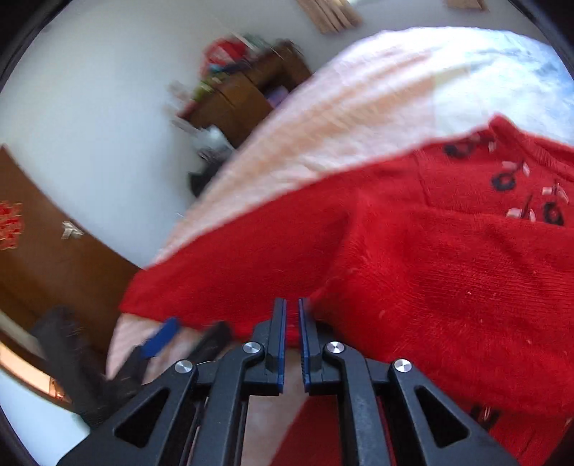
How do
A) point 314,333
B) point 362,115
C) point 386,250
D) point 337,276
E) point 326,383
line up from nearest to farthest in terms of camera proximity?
point 326,383 < point 314,333 < point 337,276 < point 386,250 < point 362,115

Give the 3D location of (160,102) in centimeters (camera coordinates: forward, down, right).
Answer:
(130.9, -119.6, -107.2)

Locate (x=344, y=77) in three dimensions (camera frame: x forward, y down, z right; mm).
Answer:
(465, -468, 154)

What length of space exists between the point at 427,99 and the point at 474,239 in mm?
256

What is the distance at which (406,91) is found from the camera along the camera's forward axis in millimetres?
265

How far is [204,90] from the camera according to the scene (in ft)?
3.754

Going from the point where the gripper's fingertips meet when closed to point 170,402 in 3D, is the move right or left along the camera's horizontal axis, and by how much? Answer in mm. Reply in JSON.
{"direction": "left", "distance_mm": 38}

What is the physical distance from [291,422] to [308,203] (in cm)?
21.1

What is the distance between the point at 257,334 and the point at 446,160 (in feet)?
0.738

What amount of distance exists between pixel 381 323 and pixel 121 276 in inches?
66.19

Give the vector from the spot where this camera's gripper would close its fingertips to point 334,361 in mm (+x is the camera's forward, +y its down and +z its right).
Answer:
(-57, 6, 16)

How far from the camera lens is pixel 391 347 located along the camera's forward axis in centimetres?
10.8

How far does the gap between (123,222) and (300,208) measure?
170.8 cm

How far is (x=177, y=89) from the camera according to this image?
4.081 feet

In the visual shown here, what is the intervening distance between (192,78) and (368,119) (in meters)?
2.008

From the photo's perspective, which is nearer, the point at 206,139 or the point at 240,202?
the point at 240,202

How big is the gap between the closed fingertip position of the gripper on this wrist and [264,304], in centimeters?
7.2

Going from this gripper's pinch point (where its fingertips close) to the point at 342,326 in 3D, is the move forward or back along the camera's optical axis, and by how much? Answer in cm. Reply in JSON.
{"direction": "back", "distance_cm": 2.1}

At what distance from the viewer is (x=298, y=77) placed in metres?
1.594

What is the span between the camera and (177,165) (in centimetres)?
156.3

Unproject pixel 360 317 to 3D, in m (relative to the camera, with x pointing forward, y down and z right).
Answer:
(0.110, 0.039, 0.038)

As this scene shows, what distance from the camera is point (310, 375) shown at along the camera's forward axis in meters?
0.068

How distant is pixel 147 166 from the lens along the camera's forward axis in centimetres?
139.3

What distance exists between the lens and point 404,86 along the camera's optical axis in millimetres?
278

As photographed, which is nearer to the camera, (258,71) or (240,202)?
(240,202)

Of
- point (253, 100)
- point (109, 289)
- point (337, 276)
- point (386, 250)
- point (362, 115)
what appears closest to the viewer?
point (337, 276)

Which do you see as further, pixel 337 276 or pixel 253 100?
pixel 253 100
